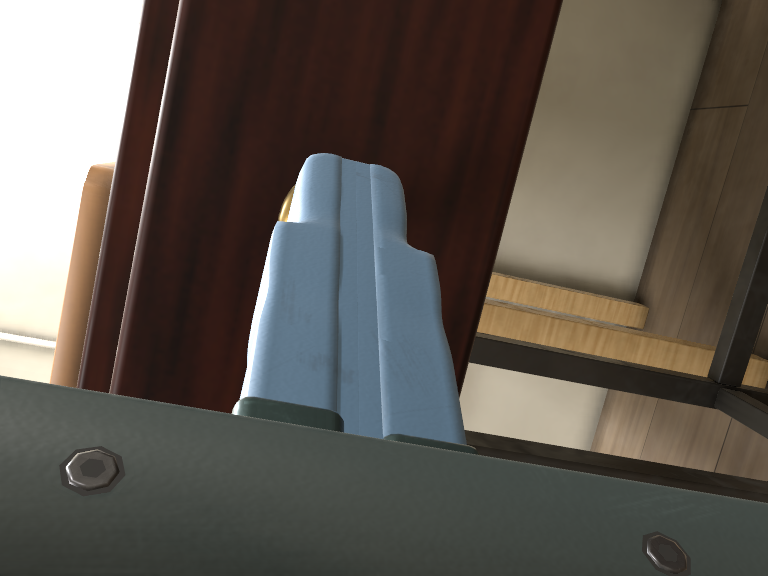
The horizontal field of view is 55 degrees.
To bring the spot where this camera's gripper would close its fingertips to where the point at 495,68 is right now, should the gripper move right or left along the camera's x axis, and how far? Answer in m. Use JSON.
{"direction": "right", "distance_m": 0.035}

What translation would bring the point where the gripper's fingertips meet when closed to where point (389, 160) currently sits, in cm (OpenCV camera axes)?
(1.0, -1.3, 2.6)

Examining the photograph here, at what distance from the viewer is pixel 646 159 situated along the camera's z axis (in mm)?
1291

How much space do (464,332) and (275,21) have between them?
88 millimetres

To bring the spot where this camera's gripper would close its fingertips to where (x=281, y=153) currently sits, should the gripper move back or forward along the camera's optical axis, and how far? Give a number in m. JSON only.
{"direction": "forward", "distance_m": 0.022}

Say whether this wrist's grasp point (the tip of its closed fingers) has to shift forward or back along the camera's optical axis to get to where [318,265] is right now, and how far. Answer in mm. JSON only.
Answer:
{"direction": "back", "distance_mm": 41}

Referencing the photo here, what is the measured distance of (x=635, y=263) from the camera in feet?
4.352

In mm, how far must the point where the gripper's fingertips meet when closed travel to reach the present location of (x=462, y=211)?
42

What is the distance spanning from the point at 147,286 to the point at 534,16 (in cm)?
11.3

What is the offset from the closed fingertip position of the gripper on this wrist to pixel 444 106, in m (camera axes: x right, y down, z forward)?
(0.023, -0.026, 0.025)

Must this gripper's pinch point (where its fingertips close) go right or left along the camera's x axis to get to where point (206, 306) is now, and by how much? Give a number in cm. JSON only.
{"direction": "left", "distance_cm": 3.5}

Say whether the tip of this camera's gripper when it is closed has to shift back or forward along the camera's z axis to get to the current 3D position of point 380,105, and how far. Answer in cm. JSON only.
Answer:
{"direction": "forward", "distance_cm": 2.3}

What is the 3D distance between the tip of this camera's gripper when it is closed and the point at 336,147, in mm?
28

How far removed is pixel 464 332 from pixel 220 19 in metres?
0.095

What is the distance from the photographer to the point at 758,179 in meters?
1.071

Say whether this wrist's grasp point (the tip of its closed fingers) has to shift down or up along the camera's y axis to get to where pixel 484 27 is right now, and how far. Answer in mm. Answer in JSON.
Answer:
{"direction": "up", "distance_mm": 44}

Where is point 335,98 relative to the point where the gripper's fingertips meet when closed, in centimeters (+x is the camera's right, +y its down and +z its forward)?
(-0.3, -2.7, 2.1)

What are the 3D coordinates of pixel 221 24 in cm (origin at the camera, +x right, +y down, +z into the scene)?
(-3.7, -6.0, 16.6)

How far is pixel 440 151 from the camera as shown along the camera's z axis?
0.179 metres

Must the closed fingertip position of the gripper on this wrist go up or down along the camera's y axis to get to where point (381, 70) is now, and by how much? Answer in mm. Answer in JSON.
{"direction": "up", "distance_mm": 34}
